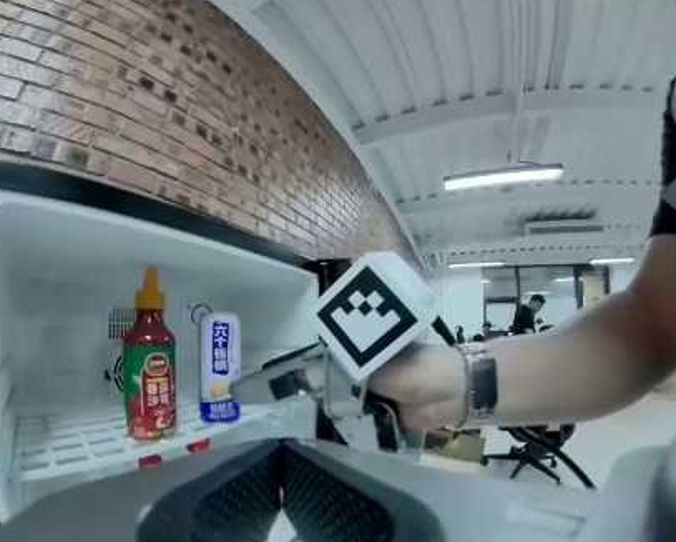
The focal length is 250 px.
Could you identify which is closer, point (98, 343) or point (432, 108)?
point (98, 343)

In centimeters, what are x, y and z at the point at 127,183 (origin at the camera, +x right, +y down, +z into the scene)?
(-45.8, -22.4, 44.1)

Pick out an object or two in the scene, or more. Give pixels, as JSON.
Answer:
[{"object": "ceiling strip light", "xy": [514, 175]}]

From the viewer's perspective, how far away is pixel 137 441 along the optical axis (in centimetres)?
15.1

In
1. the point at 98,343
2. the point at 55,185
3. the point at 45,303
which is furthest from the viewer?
the point at 98,343

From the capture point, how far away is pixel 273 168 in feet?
3.216

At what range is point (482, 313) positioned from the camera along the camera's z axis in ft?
18.094

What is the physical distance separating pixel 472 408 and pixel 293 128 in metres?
1.320

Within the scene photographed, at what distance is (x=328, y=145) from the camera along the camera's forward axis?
1.545 m

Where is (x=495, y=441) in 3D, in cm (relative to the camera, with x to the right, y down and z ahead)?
(153.7, 144.3, 189.1)

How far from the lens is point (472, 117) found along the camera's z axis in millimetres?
1903

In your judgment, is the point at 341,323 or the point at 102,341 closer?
the point at 341,323

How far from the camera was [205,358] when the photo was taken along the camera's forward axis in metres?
0.239

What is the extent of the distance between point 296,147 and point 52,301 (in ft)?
3.872

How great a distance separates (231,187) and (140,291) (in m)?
0.644

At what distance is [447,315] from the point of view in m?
5.780

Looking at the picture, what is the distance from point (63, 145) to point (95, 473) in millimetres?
622

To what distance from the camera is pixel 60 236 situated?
4.69 inches
